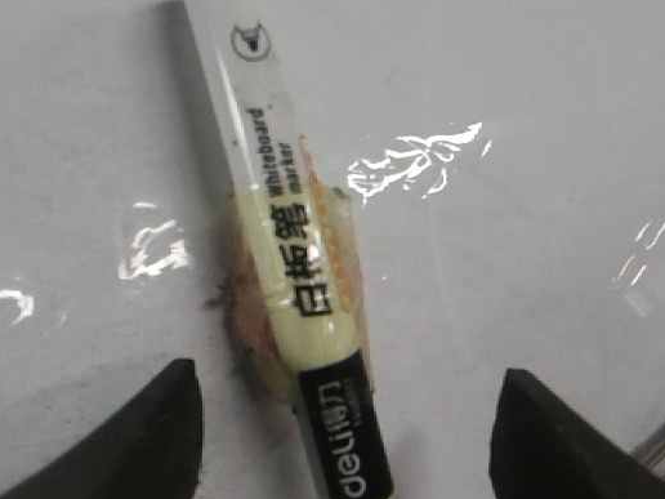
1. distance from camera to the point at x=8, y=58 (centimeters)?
10.9 cm
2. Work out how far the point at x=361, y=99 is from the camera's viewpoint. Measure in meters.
0.144 m
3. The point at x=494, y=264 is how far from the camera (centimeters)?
16.8 cm
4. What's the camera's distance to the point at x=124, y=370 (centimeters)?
12.0 cm
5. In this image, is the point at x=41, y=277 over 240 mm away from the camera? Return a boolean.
false
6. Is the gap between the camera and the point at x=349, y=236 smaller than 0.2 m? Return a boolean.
true
